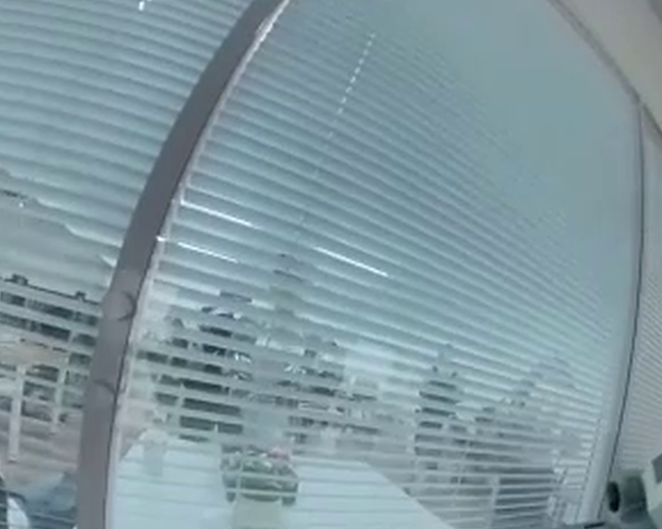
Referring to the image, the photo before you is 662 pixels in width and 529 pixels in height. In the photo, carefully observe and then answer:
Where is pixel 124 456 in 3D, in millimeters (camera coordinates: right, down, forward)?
(-238, 189, 328)

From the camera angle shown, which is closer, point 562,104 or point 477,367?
point 477,367

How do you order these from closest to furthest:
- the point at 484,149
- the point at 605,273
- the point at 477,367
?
the point at 477,367, the point at 484,149, the point at 605,273

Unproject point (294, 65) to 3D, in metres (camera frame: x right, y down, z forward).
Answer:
(-0.060, -0.285, 0.505)

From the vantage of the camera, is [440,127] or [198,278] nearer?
[198,278]

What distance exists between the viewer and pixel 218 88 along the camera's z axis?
0.453 meters

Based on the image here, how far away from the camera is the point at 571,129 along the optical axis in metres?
0.766

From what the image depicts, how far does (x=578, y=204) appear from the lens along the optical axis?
71.8 centimetres

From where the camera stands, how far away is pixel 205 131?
0.438 metres

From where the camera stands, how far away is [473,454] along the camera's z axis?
48.7 centimetres

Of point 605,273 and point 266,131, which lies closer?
point 266,131

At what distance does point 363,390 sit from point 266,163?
0.320m

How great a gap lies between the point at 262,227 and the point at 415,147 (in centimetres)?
27.8

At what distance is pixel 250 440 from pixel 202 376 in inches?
3.74

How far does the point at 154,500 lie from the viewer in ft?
1.076

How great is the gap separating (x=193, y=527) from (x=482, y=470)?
0.472 metres

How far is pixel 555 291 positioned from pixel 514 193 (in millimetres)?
224

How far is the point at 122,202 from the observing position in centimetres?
38.5

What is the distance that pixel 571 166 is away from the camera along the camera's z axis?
73.4 cm

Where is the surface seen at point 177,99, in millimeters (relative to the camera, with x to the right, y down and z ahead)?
(-188, -205, 431)

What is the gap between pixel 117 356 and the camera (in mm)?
348

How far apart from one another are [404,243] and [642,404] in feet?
3.109

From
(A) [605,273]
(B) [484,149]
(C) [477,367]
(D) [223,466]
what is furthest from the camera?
(A) [605,273]
